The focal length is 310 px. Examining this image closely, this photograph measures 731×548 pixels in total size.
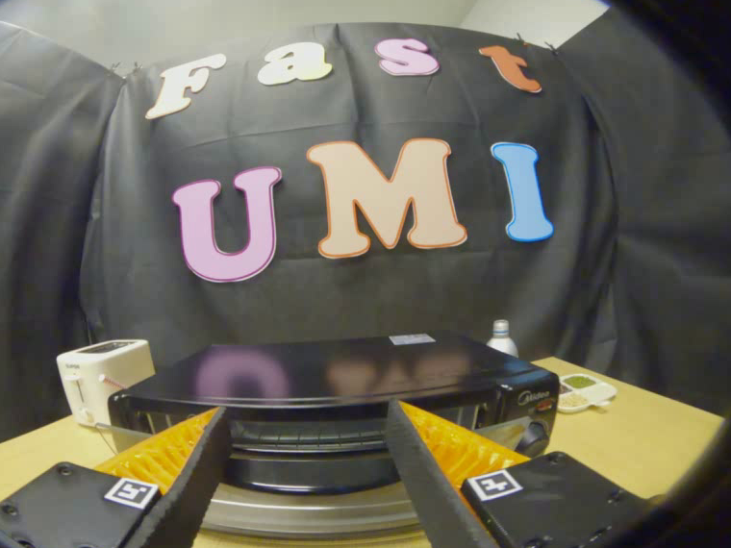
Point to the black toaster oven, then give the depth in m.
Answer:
(333, 382), 0.216 m

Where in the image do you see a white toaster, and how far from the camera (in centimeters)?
(102, 377), 34.0 centimeters

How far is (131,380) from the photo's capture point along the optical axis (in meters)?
0.45

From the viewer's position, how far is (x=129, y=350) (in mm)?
469

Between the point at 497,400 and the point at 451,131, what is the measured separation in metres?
0.75

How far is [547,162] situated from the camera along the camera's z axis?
0.72 meters

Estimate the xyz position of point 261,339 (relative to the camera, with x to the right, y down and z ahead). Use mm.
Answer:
(-240, 177, 690)

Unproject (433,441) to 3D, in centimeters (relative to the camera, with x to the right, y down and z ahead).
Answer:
(2.9, 7.3, 10.4)

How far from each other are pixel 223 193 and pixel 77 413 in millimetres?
665

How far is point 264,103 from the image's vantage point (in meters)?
0.72

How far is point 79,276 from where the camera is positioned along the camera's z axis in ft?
2.04

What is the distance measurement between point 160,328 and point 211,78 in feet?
2.95

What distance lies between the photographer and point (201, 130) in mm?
713

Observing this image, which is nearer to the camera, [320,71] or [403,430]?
[403,430]

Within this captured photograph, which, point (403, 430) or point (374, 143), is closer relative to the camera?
point (403, 430)

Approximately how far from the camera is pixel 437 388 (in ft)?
0.63

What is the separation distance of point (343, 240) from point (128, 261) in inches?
23.22

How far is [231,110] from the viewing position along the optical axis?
2.350ft
